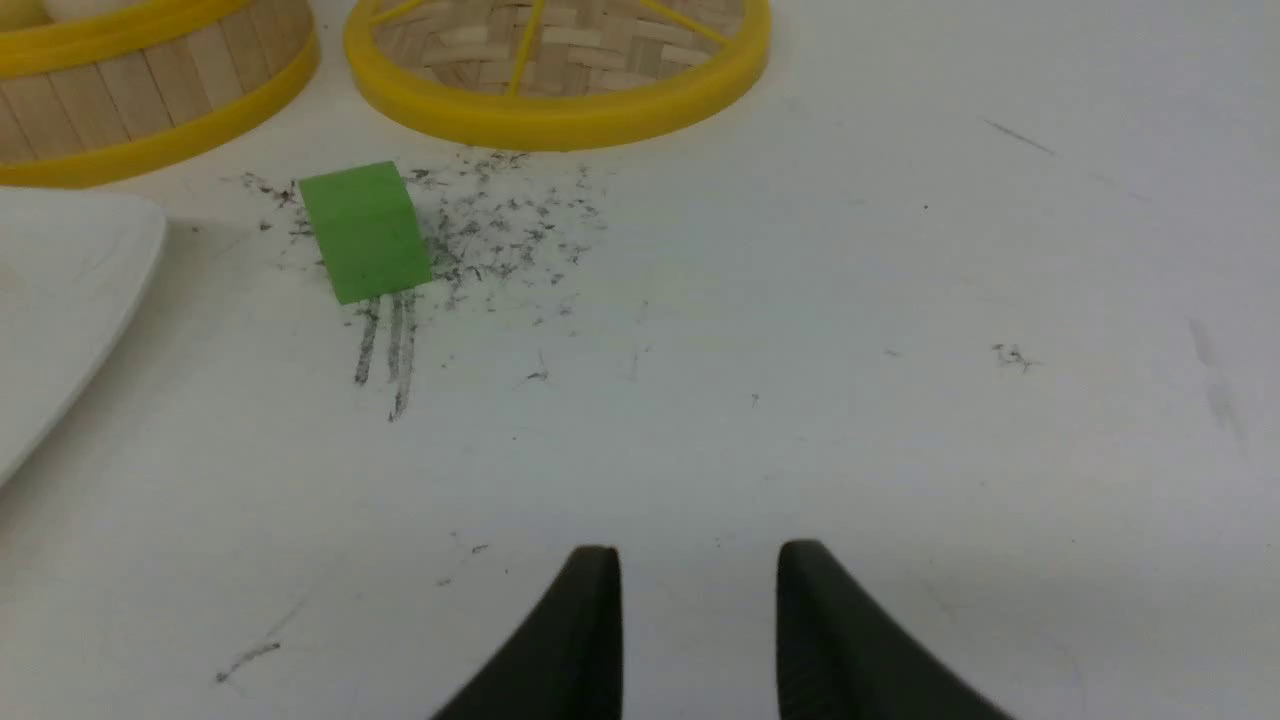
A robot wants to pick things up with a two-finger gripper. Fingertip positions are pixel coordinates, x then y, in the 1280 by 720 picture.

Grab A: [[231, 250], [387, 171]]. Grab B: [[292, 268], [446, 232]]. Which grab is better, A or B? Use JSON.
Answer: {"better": "B", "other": "misses"}

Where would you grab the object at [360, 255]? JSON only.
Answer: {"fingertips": [[294, 271], [445, 233]]}

